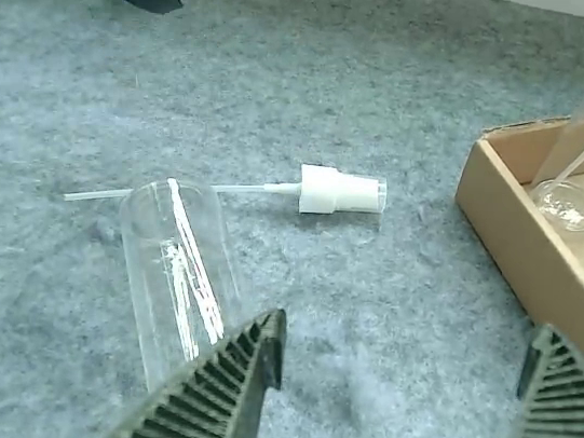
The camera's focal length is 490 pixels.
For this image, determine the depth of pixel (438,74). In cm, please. approximately 31.8cm
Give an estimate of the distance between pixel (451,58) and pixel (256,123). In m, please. approximately 0.149m
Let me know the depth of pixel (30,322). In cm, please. approximately 20.1cm
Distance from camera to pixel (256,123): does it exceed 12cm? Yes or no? yes
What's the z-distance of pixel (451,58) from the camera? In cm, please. approximately 32.9cm
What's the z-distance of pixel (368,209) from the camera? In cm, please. approximately 23.6cm
